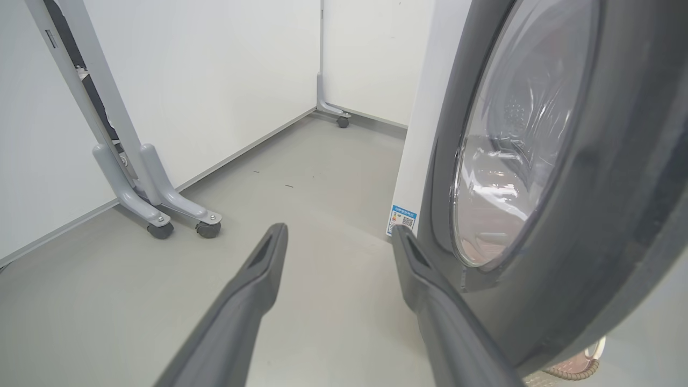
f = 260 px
By my estimate, point (394, 150) is 1045 mm from the camera.
The camera is separated from point (213, 127) by 797 mm.
The distance between the camera and point (320, 324) comes out to 507 mm.
The scene depth at point (122, 85) is 571 mm.
